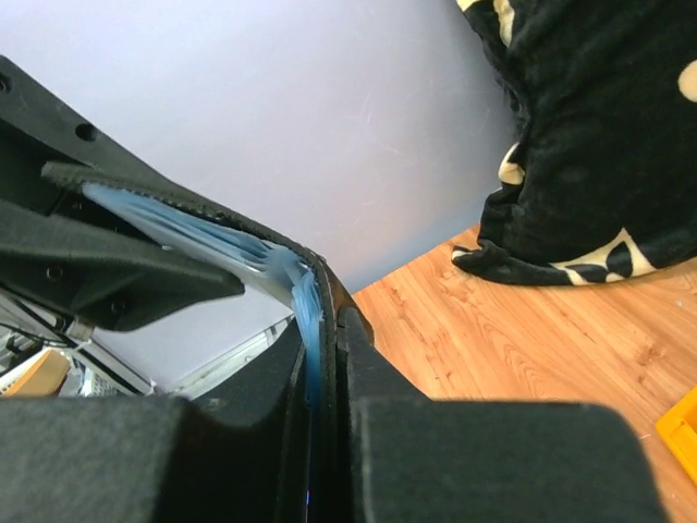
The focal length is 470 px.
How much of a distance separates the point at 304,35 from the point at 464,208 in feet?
1.216

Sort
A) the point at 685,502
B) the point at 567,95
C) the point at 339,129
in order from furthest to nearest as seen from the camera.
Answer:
1. the point at 339,129
2. the point at 567,95
3. the point at 685,502

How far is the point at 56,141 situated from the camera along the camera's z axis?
175 millimetres

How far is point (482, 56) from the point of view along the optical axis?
63.3 centimetres

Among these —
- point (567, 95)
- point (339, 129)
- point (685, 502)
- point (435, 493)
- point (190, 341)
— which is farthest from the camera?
point (190, 341)

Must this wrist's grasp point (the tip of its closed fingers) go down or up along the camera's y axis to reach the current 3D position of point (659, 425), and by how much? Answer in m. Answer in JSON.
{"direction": "down", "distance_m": 0.131}

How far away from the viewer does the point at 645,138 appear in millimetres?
489

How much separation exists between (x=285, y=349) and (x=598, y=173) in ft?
1.727

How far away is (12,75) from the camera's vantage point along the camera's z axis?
6.79 inches

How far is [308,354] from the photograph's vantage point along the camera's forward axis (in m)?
0.108

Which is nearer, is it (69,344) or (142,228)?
(142,228)

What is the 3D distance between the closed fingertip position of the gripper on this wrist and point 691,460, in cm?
41.7

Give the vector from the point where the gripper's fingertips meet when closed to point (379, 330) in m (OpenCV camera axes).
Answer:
(0.051, 0.082, 0.533)

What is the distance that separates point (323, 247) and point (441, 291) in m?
0.190

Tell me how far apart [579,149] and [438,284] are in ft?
0.879

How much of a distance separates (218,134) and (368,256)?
0.302 m

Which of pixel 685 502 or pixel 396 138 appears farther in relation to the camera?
pixel 396 138

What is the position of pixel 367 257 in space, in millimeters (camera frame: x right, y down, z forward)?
(31, -6, 761)

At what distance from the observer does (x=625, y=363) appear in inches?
20.05

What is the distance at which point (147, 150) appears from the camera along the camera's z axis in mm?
569

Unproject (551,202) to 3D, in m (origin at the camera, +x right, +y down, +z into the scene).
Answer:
(0.246, -0.072, 0.565)

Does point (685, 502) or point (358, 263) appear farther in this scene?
point (358, 263)

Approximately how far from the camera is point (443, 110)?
2.167 feet

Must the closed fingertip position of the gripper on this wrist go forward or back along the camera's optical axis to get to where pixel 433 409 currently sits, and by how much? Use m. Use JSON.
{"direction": "back", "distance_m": 0.115}

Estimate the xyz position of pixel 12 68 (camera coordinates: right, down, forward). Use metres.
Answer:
(-0.125, -0.072, 0.173)

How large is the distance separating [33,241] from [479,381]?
50.6cm

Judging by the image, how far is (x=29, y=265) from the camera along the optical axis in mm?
175
